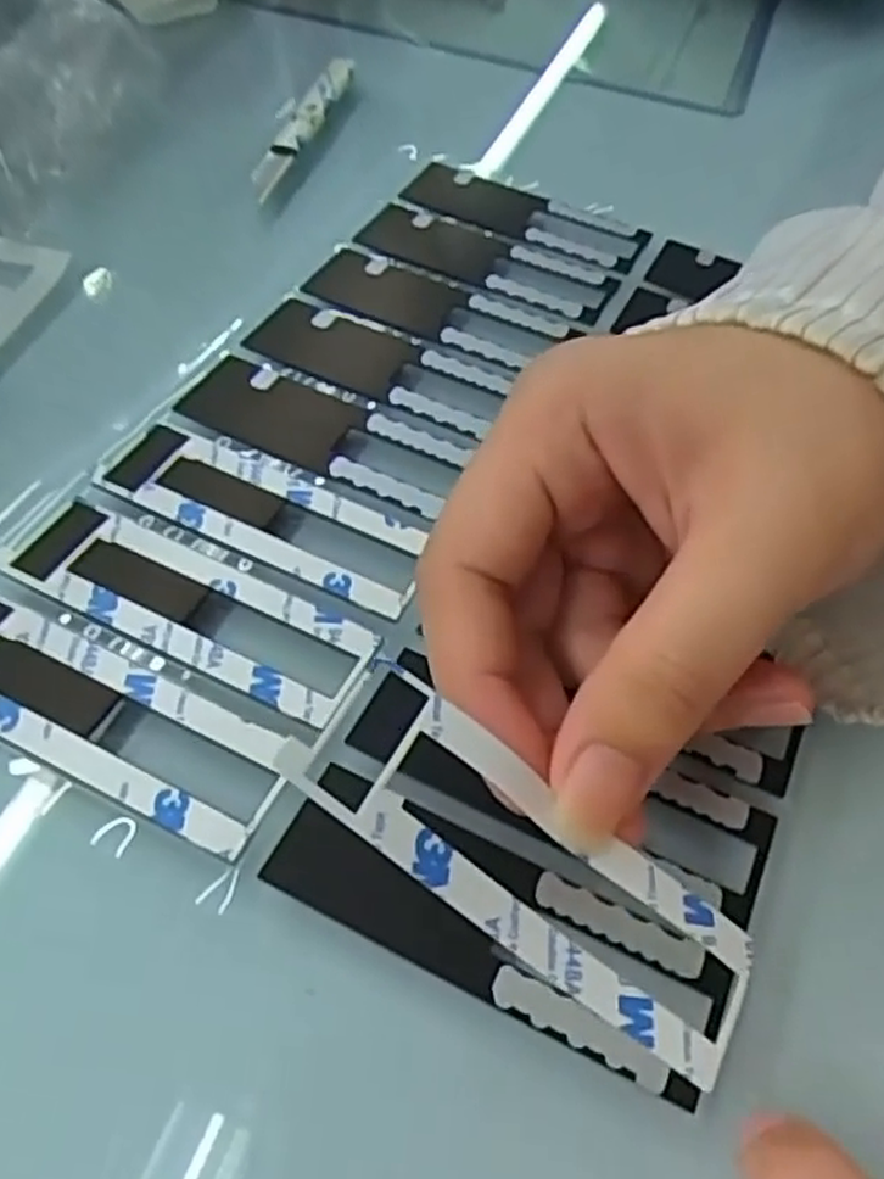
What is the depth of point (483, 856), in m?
0.15
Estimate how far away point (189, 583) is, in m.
0.21
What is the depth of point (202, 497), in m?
0.23
